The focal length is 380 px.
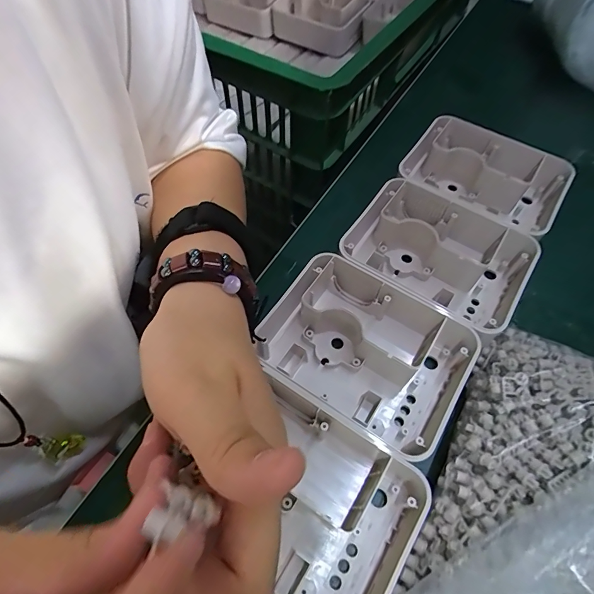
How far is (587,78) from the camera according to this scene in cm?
47.0

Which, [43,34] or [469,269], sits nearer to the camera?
[43,34]

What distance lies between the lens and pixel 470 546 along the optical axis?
0.184 meters

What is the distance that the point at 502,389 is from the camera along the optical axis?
0.234 metres

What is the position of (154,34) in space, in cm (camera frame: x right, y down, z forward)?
(-7.0, -12.9, 18.9)

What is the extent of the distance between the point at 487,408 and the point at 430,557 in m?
0.089

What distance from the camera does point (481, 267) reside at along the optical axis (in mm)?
278

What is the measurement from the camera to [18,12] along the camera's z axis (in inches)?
5.15

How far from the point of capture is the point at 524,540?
172 millimetres

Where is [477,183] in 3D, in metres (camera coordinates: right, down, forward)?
(0.162, -0.102, 0.344)

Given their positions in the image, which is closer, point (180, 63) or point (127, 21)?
point (127, 21)

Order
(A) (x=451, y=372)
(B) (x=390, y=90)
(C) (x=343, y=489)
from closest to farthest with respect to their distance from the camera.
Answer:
(C) (x=343, y=489) → (A) (x=451, y=372) → (B) (x=390, y=90)

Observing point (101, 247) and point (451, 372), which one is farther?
point (451, 372)

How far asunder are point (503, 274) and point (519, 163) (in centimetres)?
11.5

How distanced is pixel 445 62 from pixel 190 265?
0.419 meters

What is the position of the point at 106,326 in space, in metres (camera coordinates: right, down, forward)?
(-0.096, 0.015, 0.192)

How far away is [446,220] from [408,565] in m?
0.242

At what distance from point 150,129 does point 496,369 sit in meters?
0.260

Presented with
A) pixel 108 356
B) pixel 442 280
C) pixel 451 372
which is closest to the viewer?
pixel 108 356

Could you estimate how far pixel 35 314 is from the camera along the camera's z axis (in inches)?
6.29

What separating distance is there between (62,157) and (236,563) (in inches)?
6.32

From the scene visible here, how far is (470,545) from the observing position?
184 millimetres

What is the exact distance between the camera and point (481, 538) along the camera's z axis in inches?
7.26
